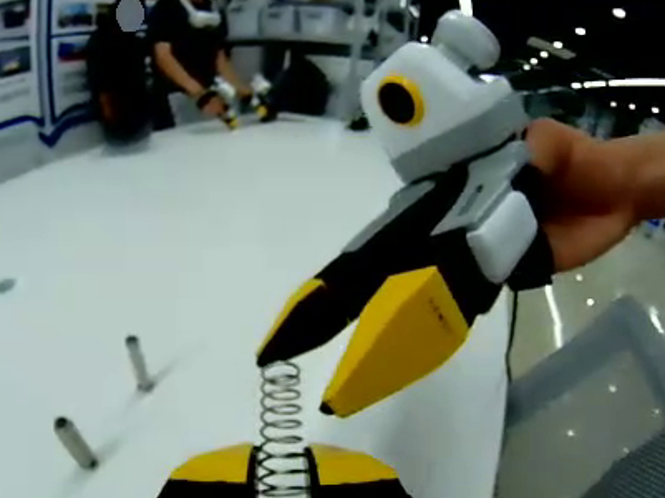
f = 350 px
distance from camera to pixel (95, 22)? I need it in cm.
152.8

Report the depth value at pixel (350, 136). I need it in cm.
133.3

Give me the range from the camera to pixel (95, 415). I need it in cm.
21.4

